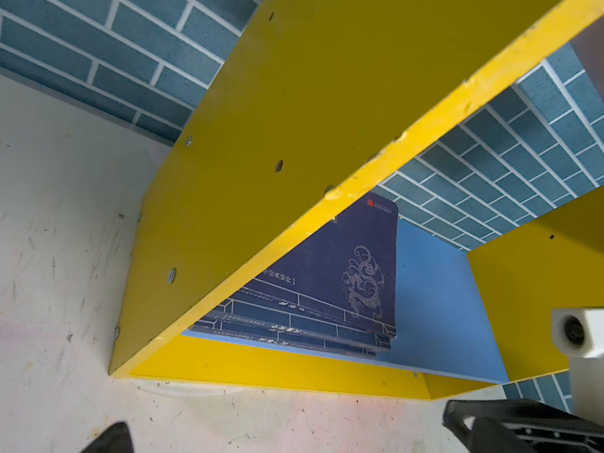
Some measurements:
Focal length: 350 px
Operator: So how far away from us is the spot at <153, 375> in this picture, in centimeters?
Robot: approx. 33.8 cm
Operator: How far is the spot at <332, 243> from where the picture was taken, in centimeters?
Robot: approx. 30.7 cm
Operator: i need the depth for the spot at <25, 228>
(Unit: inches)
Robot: approx. 13.2 in
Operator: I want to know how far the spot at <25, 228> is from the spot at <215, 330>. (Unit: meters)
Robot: approx. 0.231 m
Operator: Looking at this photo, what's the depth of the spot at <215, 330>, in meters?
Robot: approx. 0.246 m
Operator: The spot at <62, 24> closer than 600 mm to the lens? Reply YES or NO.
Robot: YES
